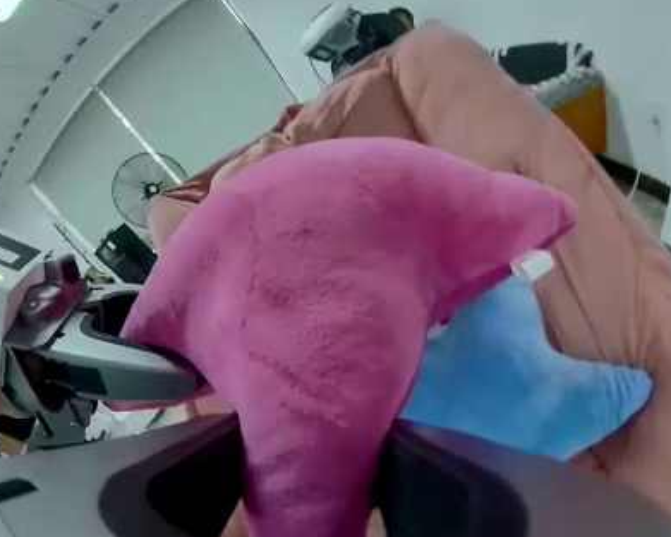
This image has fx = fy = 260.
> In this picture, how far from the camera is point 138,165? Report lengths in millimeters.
Roughly 2226 millimeters from the viewpoint.
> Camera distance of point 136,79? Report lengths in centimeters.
Approximately 215.0 centimeters.
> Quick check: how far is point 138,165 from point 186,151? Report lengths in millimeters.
Estimated: 678 millimeters.
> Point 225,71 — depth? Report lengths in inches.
Its depth is about 94.6 inches.
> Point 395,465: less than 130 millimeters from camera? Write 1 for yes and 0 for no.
1
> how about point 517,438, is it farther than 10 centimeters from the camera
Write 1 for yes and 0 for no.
1
